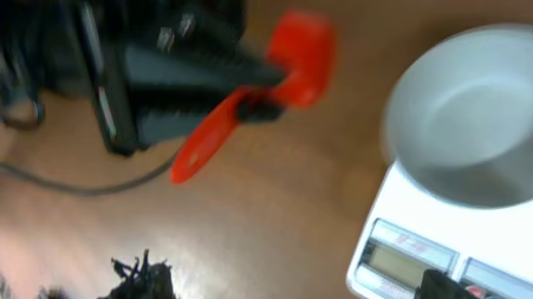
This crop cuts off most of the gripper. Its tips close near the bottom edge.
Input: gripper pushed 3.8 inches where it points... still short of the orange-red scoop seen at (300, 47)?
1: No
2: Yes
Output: 2
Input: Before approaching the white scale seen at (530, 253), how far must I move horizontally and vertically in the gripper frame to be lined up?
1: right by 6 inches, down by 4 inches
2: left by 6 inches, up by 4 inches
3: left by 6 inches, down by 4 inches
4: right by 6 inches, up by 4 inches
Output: 1
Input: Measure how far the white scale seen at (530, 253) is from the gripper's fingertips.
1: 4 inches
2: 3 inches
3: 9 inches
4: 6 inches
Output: 3
